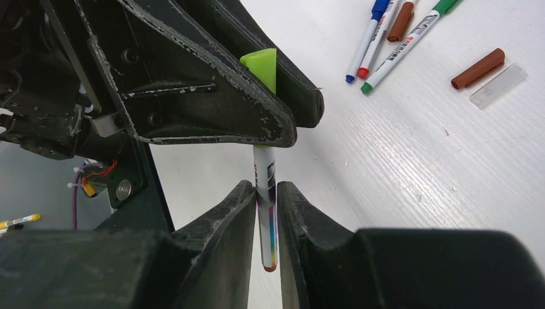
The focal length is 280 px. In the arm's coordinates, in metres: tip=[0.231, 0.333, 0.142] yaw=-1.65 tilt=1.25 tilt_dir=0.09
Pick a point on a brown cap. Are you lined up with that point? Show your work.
Brown cap: at (493, 61)
Going straight down, the gripper lands at: (265, 187)
Gap right in the image: about 0.148 m
Gap up in the image: about 0.117 m
Image right, in the arm's axes = (cos(yaw), sin(yaw)) = (cos(-1.65), sin(-1.65)) = (-0.079, -0.997)
Image up, in the arm's axes = (-sin(yaw), cos(yaw)) = (0.997, -0.079)
Move = gap right * image right + gap up * image up = 0.148 * (-0.079, -0.997) + 0.117 * (0.997, -0.079) = (0.105, -0.157) m
New position = tip + move = (0.231, 0.333) + (0.105, -0.157) = (0.336, 0.176) m
Distance to move = sqrt(0.105^2 + (-0.157)^2) = 0.189 m
Lined up (within 0.02 m)? 0.189 >= 0.02, so no
